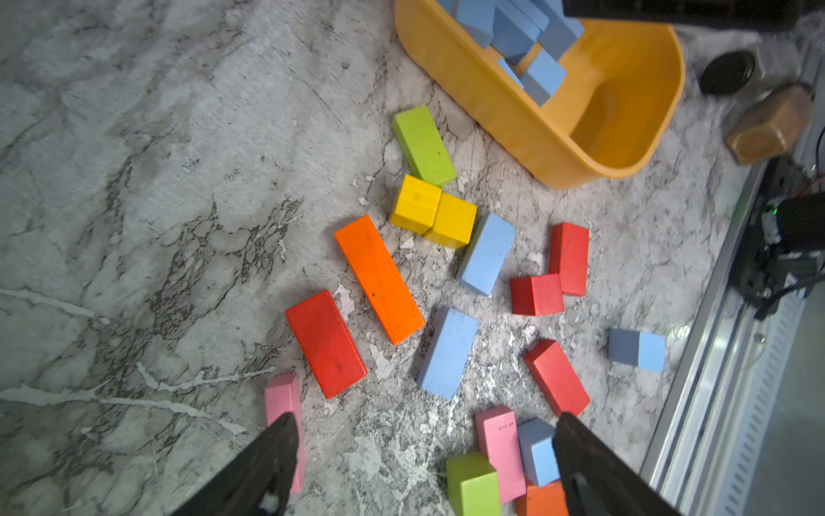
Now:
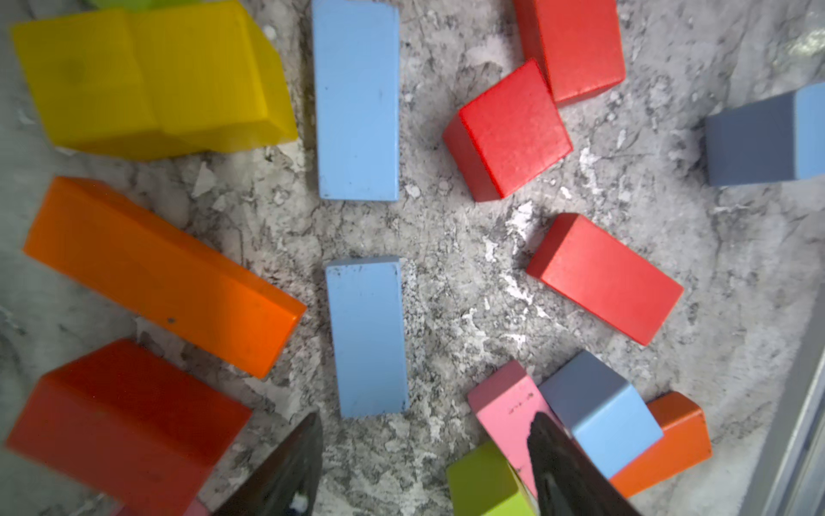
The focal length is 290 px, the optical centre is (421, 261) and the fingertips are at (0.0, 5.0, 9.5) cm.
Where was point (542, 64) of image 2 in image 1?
[559, 275]
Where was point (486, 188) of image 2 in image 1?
[523, 310]
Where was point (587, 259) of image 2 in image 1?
[555, 363]
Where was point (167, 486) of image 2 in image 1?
[341, 374]
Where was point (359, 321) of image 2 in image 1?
[452, 341]
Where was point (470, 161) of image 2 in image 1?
[523, 296]
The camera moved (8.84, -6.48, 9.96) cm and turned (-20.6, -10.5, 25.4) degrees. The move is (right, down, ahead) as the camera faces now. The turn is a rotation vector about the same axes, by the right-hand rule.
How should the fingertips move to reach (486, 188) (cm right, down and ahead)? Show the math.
Same point in image 1: (523, 310)
Lens distortion: small
Without the rotation = (523, 310) rotated by (20.6, 10.5, -25.4) degrees = (580, 139)
Disparity in x = 580 - 486 = 94 px
Pixels from centre = 580 - 421 = 159 px
Depth = (focal length * move right - pixels from centre * move ahead) / disparity = (290 * 8.84 - 159 * 9.96) / 94 = (2563.6 - 1583.64) / 94 = 979.96 / 94 = 10.4 cm
Right of the camera = (x - centre x) * depth / focal length = (486 - 421) * 10.4 / 290 = 2.3 cm
Down from the camera = (y - centre y) * depth / focal length = (188 - 261) * 10.4 / 290 = -2.6 cm
From the fingertips = (right, down, depth) - fingertips = (2.3, -2.6, 10.4) - (0.0, 5.0, 9.5) = (2.3, -7.6, 0.9) cm
If I closed now, would that point be between the fingertips? no
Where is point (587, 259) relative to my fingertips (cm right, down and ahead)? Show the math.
Same point in image 1: (555, 363)
Lens distortion: small, but non-square pixels can throw off triangulation
Depth ≈ 11.4 cm
Right of the camera = (x - centre x) * depth / focal length = (587 - 421) * 11.4 / 290 = 6.5 cm
Down from the camera = (y - centre y) * depth / focal length = (259 - 261) * 11.4 / 290 = -0.1 cm
From the fingertips = (right, down, depth) - fingertips = (6.5, -0.1, 11.4) - (0.0, 5.0, 9.5) = (6.5, -5.1, 1.9) cm
If I closed now, would that point be between the fingertips? no
